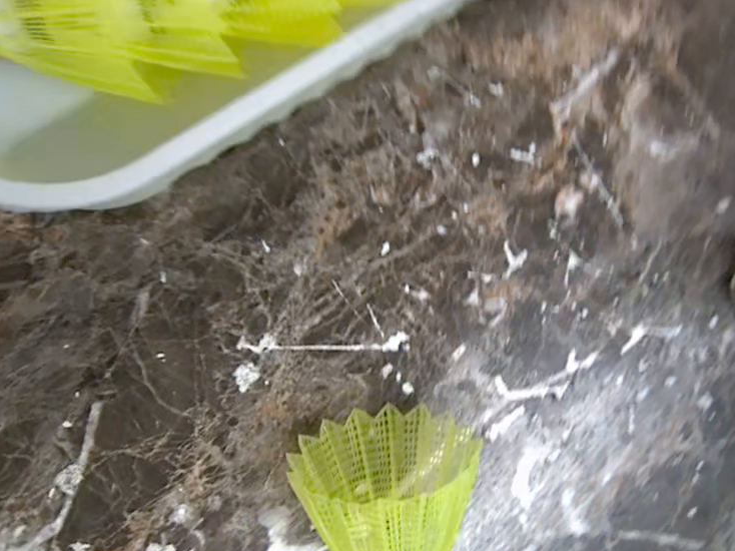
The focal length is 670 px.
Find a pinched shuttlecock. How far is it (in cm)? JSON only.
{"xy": [401, 512], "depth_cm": 21.4}
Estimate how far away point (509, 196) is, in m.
0.277
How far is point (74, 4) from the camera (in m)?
0.202
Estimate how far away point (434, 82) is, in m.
0.272
